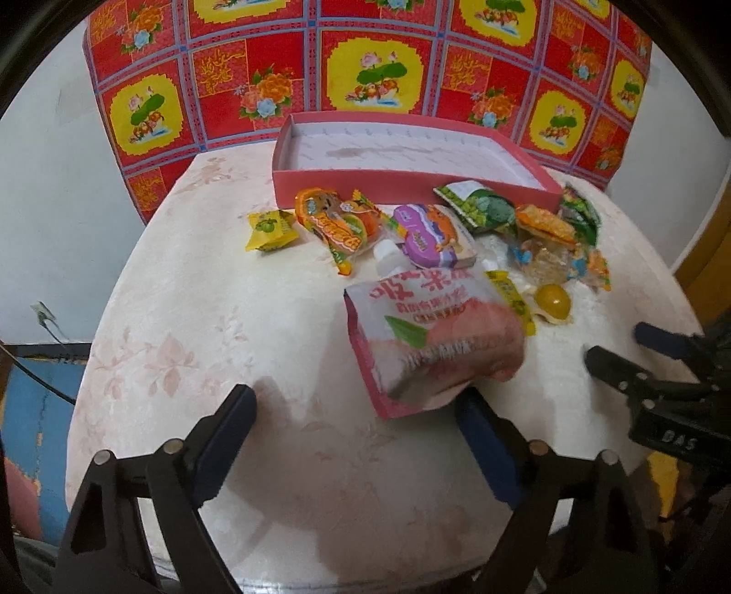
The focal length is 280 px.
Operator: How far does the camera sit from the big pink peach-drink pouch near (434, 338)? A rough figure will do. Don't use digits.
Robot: nine centimetres
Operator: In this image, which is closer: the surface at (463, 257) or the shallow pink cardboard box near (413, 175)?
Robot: the surface at (463, 257)
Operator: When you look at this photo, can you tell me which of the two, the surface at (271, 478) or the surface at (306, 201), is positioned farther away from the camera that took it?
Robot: the surface at (306, 201)
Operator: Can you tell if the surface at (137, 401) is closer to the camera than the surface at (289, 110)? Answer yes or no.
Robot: yes
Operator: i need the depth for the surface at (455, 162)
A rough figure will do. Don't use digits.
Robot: twenty-seven centimetres
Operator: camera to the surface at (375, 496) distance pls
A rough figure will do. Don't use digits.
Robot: ten centimetres
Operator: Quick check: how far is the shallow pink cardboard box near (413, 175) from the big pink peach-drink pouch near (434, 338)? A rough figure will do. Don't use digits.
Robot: fifteen centimetres
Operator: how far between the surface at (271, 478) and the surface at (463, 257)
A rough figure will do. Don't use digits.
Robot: fifteen centimetres
